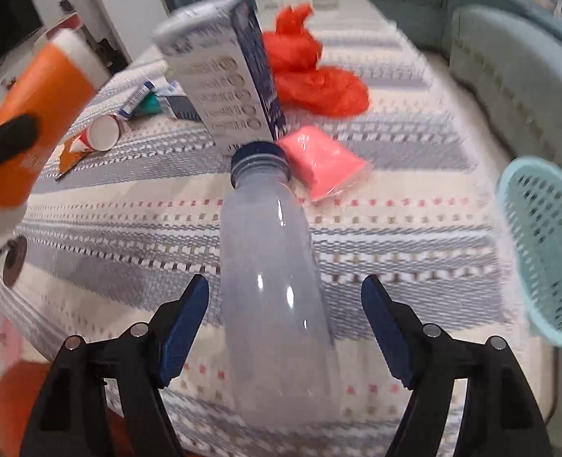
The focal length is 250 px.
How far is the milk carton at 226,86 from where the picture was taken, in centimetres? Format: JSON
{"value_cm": 14.4}
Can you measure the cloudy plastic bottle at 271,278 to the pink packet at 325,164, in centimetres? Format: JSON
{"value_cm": 9.9}
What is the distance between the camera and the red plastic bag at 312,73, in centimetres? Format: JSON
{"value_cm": 20.2}
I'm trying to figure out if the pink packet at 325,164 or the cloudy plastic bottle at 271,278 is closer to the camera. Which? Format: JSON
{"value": "cloudy plastic bottle"}
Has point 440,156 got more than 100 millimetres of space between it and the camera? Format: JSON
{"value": true}
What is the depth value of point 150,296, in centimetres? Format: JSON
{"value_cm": 17.1}
